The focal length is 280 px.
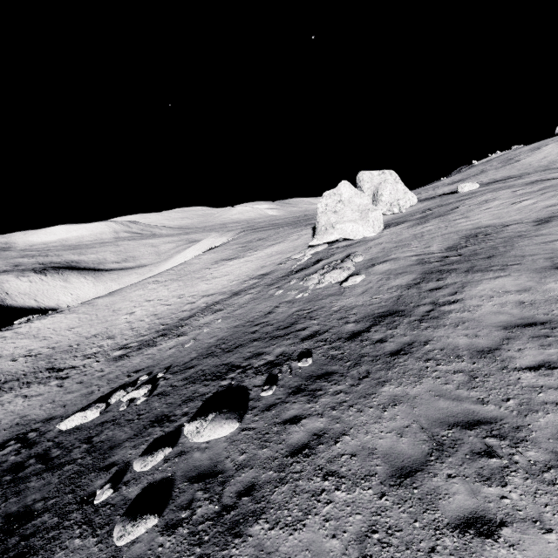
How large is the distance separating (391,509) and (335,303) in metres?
10.1

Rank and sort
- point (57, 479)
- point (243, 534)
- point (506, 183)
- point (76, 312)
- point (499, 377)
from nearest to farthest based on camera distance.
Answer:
point (243, 534) → point (499, 377) → point (57, 479) → point (506, 183) → point (76, 312)

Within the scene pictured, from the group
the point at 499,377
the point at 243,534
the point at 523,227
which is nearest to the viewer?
the point at 243,534

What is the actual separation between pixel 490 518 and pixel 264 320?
13.1 m

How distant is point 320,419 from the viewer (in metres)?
6.95

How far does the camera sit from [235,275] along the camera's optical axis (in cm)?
3412

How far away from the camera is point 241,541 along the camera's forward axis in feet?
15.7

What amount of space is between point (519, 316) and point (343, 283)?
27.1 ft

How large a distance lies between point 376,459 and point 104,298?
4695 cm

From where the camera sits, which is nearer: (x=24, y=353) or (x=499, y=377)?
(x=499, y=377)

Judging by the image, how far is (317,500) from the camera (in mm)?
5004

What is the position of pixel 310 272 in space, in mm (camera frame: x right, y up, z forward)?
(2577, 530, 22594)

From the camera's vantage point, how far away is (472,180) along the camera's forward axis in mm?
52750

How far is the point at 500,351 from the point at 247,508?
6937 mm

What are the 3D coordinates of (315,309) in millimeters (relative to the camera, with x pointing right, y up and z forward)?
(1904, -1583, 14680)

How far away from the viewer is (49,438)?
12406mm

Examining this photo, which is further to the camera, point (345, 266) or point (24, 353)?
point (24, 353)

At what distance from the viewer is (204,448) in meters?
7.58

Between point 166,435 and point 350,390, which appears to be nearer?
point 350,390

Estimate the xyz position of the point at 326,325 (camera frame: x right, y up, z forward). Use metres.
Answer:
(2.09, -2.05, 12.29)

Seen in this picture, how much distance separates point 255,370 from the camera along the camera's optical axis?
10.9 metres

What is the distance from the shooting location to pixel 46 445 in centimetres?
1182

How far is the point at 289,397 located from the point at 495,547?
5.36 meters
